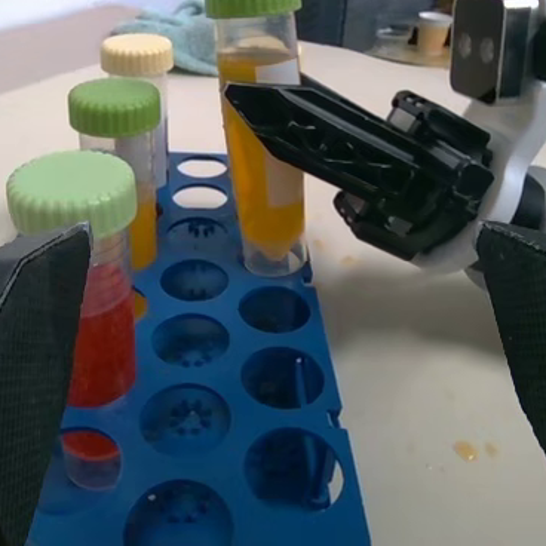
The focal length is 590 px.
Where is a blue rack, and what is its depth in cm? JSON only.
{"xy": [232, 441], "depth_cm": 16.9}
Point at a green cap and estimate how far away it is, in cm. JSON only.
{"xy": [67, 189], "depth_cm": 15.1}
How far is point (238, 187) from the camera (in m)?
0.233
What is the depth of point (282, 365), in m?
0.207
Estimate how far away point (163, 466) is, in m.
0.162
